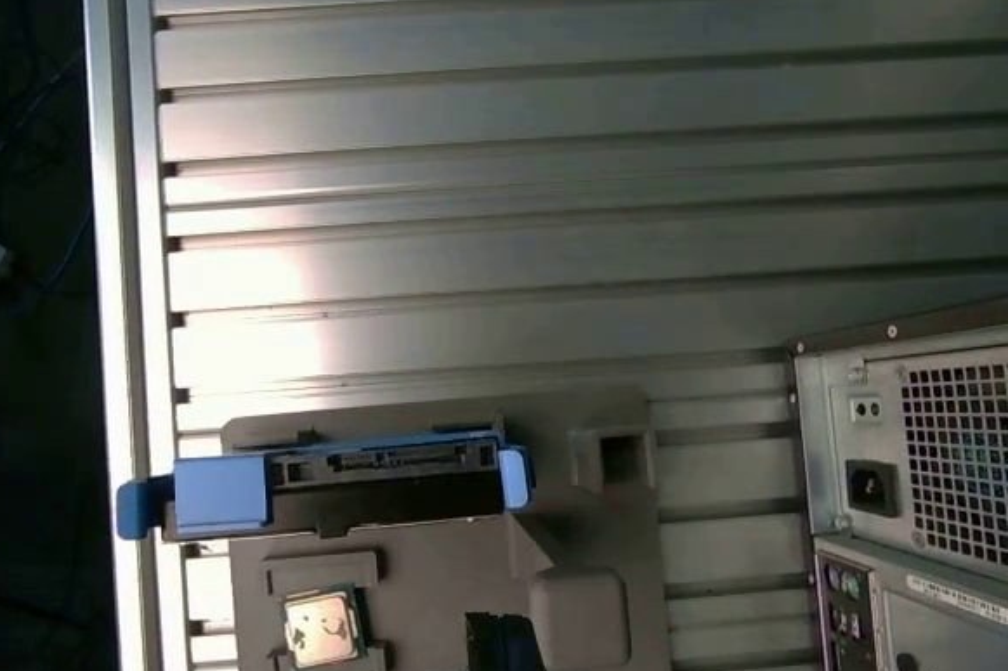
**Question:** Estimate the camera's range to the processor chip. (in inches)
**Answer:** 13.1

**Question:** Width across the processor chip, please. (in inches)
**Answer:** 1.4

